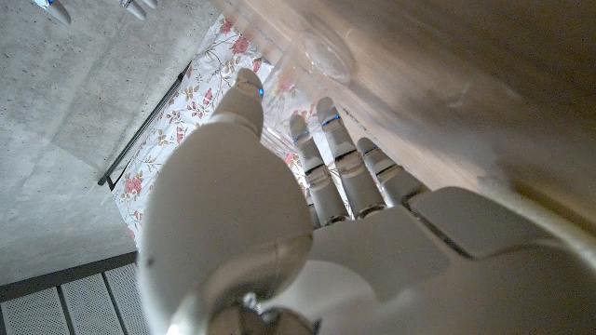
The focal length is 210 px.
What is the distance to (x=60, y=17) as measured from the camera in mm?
263

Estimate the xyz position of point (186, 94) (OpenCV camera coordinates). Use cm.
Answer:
(-37.7, -25.6, 73.2)

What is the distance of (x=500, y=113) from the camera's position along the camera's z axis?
66 mm

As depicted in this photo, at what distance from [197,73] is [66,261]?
1.244m

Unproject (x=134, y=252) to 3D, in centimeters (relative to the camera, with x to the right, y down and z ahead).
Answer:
(-112.5, 51.8, 146.6)

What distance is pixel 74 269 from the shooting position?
1.185 metres

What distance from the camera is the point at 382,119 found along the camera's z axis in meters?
0.168

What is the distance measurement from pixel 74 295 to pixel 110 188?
70.3 cm

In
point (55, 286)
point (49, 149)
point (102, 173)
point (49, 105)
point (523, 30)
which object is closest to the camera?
point (523, 30)

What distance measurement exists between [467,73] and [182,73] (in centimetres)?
91.5

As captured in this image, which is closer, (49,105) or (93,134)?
(49,105)

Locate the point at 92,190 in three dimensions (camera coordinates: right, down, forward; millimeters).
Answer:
(-907, 71, 936)

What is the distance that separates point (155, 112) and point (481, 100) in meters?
0.999

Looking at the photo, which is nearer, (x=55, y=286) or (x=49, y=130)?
(x=49, y=130)

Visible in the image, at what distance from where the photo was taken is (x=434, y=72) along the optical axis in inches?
3.00

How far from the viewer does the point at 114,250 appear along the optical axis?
1325 millimetres

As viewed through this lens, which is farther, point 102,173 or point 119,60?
point 102,173

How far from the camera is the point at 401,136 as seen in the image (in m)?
0.160

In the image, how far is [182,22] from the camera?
0.717m

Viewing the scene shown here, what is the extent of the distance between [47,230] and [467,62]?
1466 mm

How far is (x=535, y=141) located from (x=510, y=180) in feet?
0.114

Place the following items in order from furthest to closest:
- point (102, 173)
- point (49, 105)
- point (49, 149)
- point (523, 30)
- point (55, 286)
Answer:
point (55, 286)
point (102, 173)
point (49, 149)
point (49, 105)
point (523, 30)

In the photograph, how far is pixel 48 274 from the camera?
1106 millimetres
